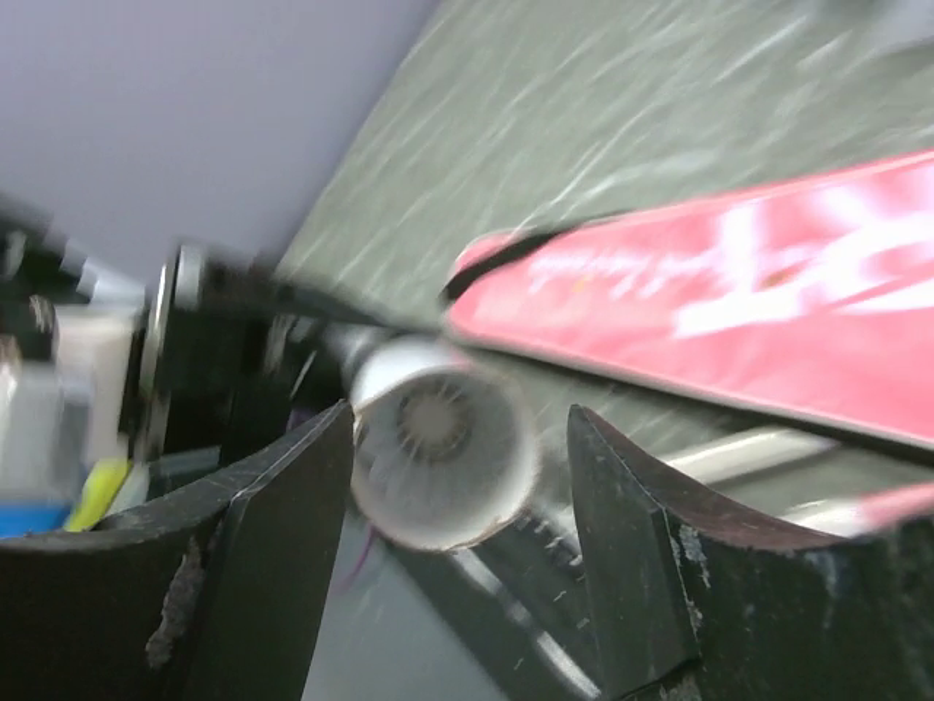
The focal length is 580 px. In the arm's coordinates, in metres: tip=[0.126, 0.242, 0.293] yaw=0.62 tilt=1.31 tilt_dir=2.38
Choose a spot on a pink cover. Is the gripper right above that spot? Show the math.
Pink cover: at (780, 298)
Where the gripper would land: (731, 511)
Gap right in the image ~ 0.055 m
Gap up in the image ~ 0.128 m
Image right, in the arm's axes = (cos(yaw), sin(yaw)) = (cos(0.62), sin(0.62)) = (0.814, 0.581)
Image up, in the arm's axes = (-sin(yaw), cos(yaw)) = (-0.581, 0.814)
Move = gap right * image right + gap up * image up = 0.055 * (0.814, 0.581) + 0.128 * (-0.581, 0.814) = (-0.030, 0.136) m
Target = tip + move = (0.126, 0.242) + (-0.030, 0.136) = (0.096, 0.378) m
Length of the move = sqrt((-0.030)**2 + 0.136**2) = 0.139 m
Lined up (within 0.02 m)? 0.139 >= 0.02, so no
